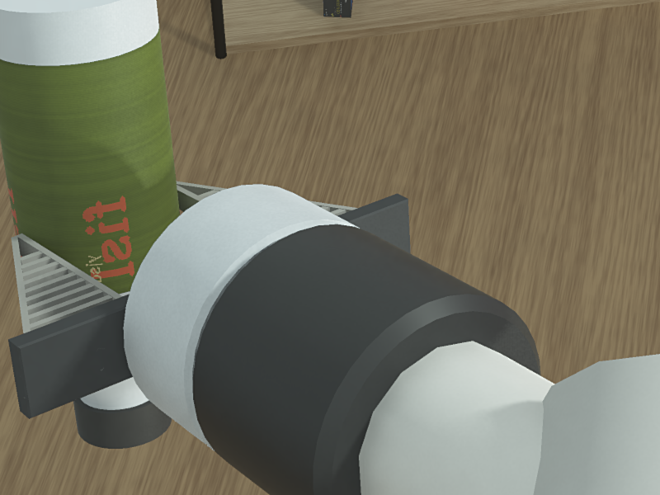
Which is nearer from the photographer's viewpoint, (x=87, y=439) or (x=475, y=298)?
(x=475, y=298)

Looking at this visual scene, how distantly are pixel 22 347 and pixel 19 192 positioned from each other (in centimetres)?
7.9

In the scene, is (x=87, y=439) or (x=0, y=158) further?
(x=0, y=158)

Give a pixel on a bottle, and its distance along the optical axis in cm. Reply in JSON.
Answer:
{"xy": [90, 159], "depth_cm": 47.4}

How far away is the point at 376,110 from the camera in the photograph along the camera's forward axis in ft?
6.974

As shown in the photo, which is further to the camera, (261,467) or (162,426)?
(162,426)

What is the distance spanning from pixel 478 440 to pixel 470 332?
0.123ft

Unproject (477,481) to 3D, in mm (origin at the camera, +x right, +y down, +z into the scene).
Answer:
(30, 48, 349)

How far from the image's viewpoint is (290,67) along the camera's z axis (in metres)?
2.178

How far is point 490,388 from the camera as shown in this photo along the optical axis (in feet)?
1.196

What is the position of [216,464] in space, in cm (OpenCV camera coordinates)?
(-11.9, 22.8, 179.1)

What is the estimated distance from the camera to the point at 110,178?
478 mm

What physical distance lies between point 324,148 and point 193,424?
1671 millimetres

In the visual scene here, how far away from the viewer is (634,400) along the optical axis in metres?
0.334

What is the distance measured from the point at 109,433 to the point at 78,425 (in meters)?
0.013

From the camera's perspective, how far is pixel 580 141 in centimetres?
208.5

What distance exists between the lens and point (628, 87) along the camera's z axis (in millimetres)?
2145

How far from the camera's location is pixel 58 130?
0.470 metres
